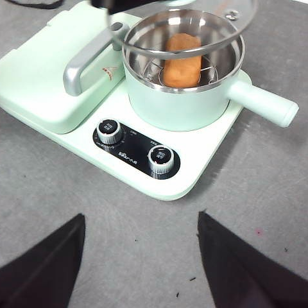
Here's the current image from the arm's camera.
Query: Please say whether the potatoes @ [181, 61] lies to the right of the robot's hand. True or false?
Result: true
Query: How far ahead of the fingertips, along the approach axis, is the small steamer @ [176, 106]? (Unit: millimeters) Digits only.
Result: 255
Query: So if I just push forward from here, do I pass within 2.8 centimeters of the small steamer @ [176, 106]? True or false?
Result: false
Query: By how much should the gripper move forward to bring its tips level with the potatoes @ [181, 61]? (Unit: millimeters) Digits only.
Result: 280
